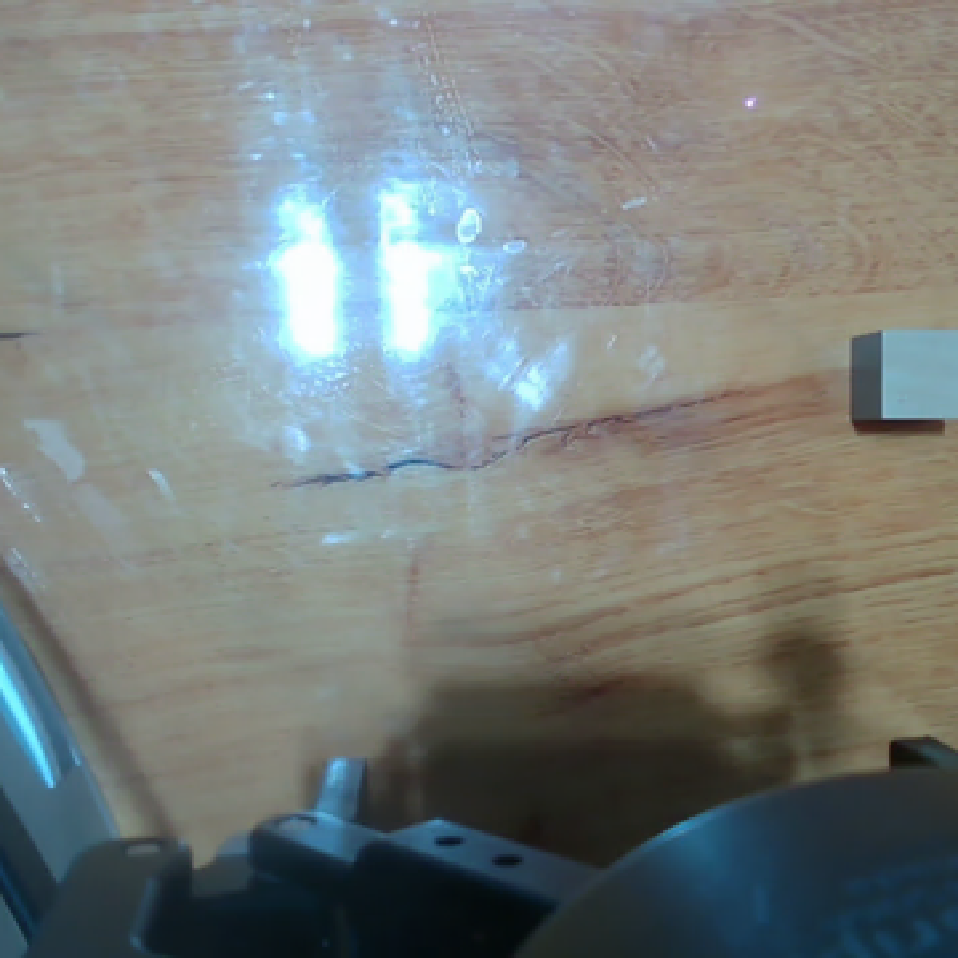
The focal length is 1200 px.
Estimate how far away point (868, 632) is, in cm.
42.8
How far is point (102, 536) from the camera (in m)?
0.429
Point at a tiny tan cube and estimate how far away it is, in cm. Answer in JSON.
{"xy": [914, 363], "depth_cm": 39.7}
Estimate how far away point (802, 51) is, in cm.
42.2
